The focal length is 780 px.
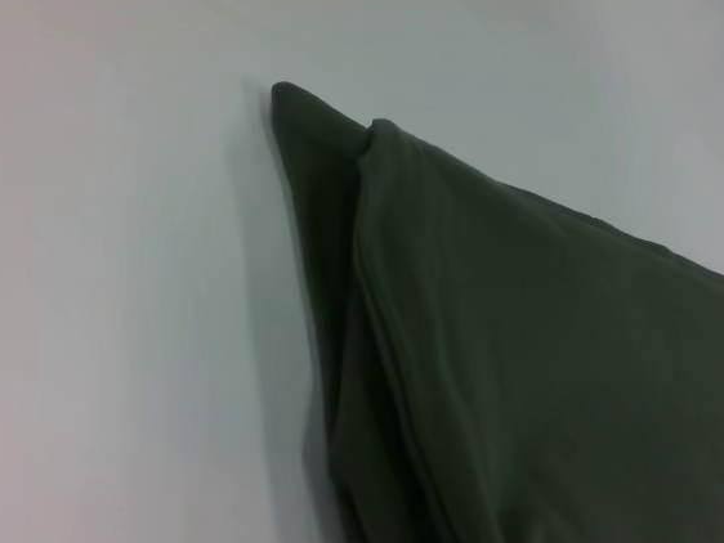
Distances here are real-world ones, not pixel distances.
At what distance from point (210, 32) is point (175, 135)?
0.062 m

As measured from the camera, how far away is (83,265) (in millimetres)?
202

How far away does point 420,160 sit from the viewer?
0.325 m

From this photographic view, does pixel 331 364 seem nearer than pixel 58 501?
No

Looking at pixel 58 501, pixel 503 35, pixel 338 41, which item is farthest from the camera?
pixel 503 35

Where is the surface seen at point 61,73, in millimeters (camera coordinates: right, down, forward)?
(-90, -59, 235)

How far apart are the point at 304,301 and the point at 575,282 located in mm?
144

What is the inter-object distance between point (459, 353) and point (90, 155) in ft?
0.436

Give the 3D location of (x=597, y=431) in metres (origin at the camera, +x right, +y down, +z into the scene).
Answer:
(0.085, 0.059, 0.290)

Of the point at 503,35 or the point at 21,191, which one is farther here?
the point at 503,35

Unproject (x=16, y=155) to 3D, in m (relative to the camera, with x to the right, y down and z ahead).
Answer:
(-0.092, -0.031, 0.208)

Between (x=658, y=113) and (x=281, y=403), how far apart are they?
43.8cm

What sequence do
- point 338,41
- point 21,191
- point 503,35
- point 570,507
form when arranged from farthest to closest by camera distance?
point 503,35
point 338,41
point 570,507
point 21,191

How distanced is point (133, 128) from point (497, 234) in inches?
6.27

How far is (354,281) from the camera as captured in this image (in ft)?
0.839

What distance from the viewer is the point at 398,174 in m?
0.308

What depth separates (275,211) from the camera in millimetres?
259

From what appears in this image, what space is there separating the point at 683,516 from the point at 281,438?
0.170 meters

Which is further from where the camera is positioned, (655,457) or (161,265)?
(655,457)

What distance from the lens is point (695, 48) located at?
2.391 feet

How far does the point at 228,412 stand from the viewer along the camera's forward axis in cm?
20.5

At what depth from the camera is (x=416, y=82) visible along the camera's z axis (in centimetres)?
37.0

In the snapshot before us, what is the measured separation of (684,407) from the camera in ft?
1.113
